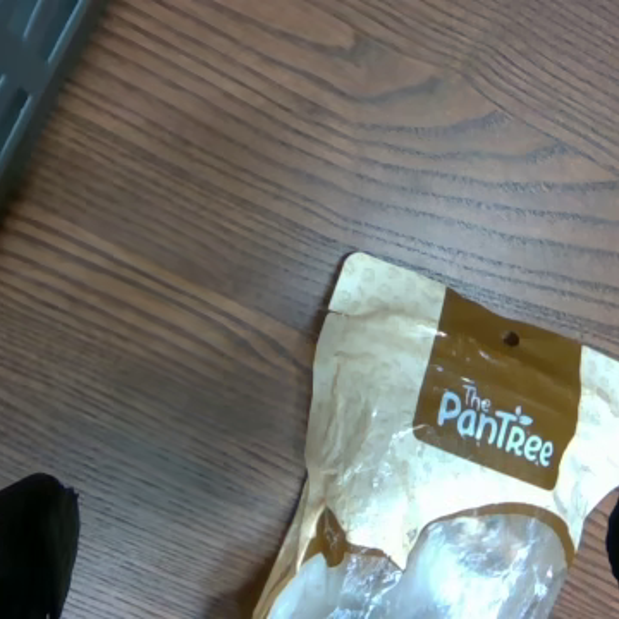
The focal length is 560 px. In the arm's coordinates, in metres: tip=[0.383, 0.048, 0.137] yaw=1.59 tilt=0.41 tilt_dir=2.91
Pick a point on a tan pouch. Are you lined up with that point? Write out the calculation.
Tan pouch: at (477, 429)
Going straight down, the gripper lands at: (296, 370)
Error right in the picture ≈ 0.068 m
Error up in the picture ≈ -0.018 m
Picture right, in the arm's axes = (cos(yaw), sin(yaw)) = (cos(1.59), sin(1.59)) = (-0.019, 1.000)
Picture up, in the arm's axes = (-sin(yaw), cos(yaw)) = (-1.000, -0.019)
Move = error right × picture right + error up × picture up = 0.068 × (-0.019, 1.000) + (-0.018) × (-1.000, -0.019) = (0.017, 0.068) m
Goal = tip + move = (0.383, 0.048) + (0.017, 0.068) = (0.400, 0.116) m
Length of the move = √(0.017² + 0.068²) = 0.070 m
Lined up (within 0.02 m)? 0.070 ≥ 0.02, so no
